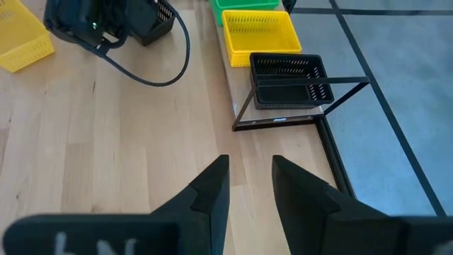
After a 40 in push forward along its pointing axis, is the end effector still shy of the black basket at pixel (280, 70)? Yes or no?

no

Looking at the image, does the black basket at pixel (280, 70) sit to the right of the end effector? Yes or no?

yes

